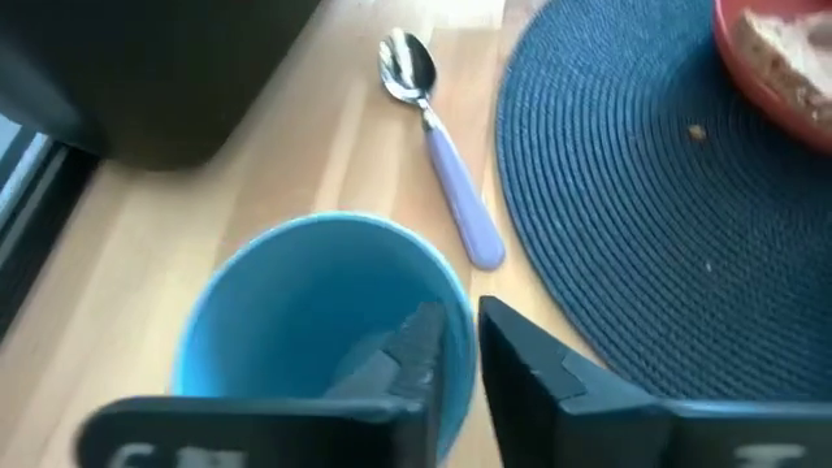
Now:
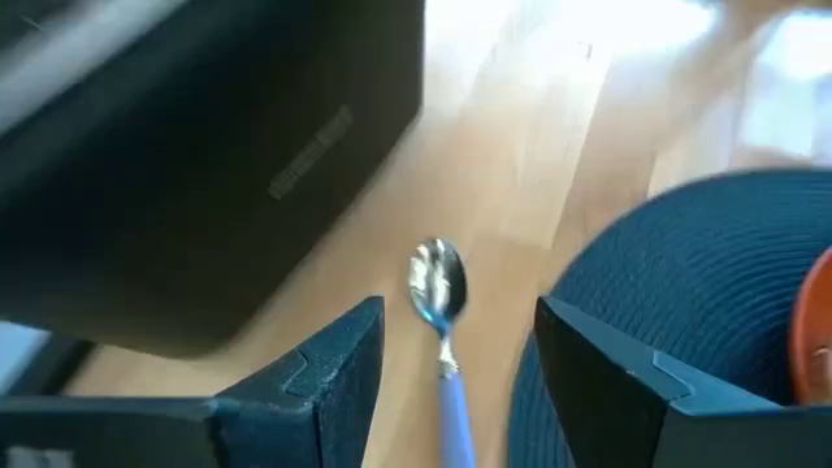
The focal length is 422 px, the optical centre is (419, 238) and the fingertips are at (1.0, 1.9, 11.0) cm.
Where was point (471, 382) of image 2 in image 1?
[456, 131]
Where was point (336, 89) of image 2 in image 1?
out of view
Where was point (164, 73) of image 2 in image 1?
out of view
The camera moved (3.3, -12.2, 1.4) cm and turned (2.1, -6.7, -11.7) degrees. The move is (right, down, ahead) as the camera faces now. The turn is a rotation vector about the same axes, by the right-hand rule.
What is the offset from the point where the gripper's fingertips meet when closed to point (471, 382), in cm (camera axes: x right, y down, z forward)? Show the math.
Same point in image 1: (456, 131)
Lens distortion: small
With the camera's turn undone = (456, 131) rotated by (-2.1, 6.7, 11.7) degrees = (525, 160)
Disparity in y = 160 - 382 = -222 px
Pixels from centre = 160 - 238 = -78 px
Depth = (focal length * move down - pixels from centre * move ahead) / disparity = (422 * (-12.2) - (-78) * 1.4) / (-222) = (-5148.4 - (-109.2)) / (-222) = -5039.2 / (-222) = 22.7 cm
Right of the camera = (x - centre x) * depth / focal length = (471 - 419) * 22.7 / 422 = 2.8 cm
Down from the camera = (y - centre y) * depth / focal length = (382 - 238) * 22.7 / 422 = 7.7 cm
From the fingertips = (right, down, depth) - fingertips = (2.8, 7.7, 22.7) - (1.0, 1.9, 11.0) = (1.8, 5.8, 11.7) cm
Between the fingers? no
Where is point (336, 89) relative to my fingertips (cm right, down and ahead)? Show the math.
Same point in image 1: out of view, so can't triangulate
Estimated depth: about 18.9 cm
Right of the camera = (x - centre x) * depth / focal length = (336 - 419) * 18.9 / 422 = -3.7 cm
Down from the camera = (y - centre y) * depth / focal length = (89 - 238) * 18.9 / 422 = -6.7 cm
From the fingertips = (right, down, depth) - fingertips = (-3.7, -6.7, 18.9) - (1.0, 1.9, 11.0) = (-4.7, -8.6, 7.9) cm
Between the fingers? no
